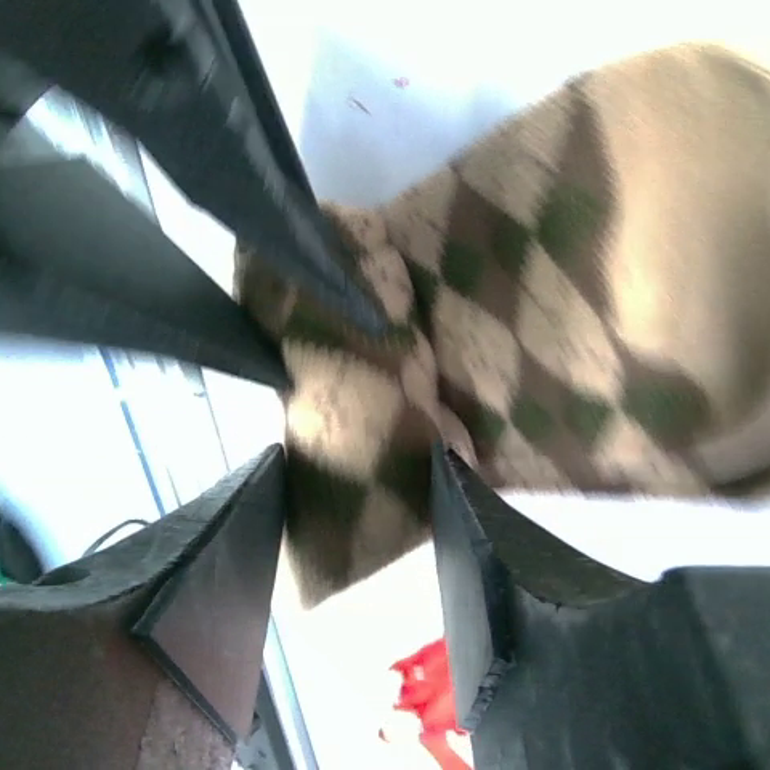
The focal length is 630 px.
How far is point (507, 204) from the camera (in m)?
0.13
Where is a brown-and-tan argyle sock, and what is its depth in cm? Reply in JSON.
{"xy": [613, 289], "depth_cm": 12.0}
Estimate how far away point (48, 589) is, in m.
0.07
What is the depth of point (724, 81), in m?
0.10
